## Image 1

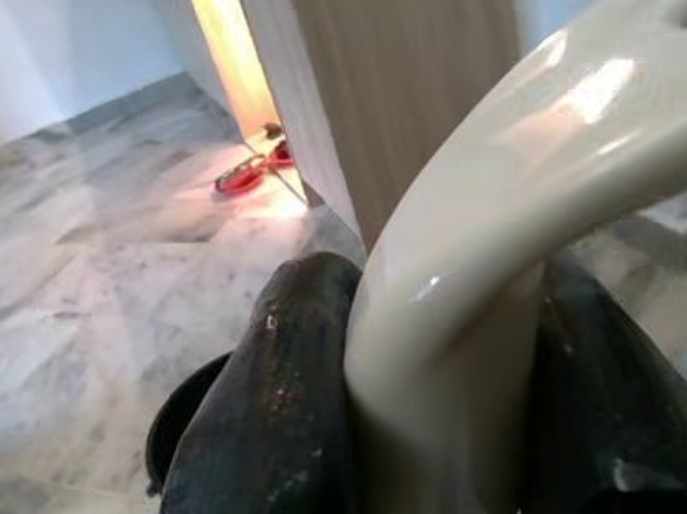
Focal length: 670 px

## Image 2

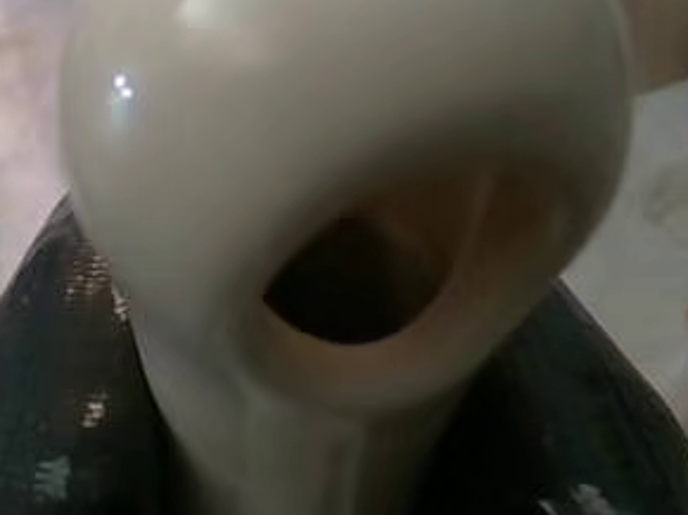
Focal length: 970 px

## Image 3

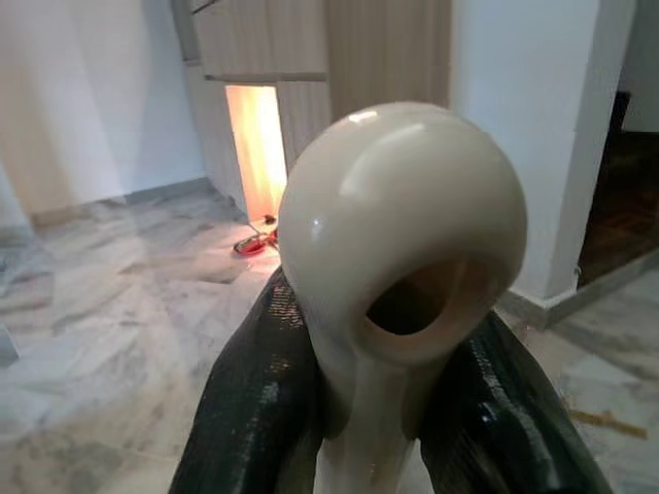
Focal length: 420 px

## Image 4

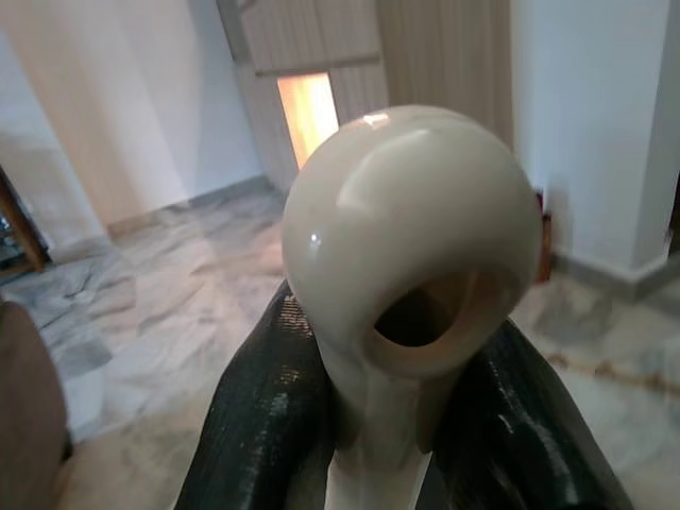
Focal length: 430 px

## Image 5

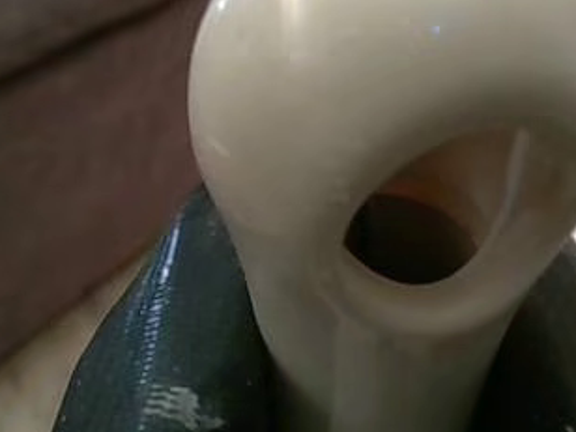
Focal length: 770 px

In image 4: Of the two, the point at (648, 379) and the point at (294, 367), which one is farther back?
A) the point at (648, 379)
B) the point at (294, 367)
A
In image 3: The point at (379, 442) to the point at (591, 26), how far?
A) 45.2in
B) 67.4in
A
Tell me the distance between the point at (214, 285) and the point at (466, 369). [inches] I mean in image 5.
0.9in
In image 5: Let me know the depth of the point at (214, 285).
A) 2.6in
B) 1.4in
A
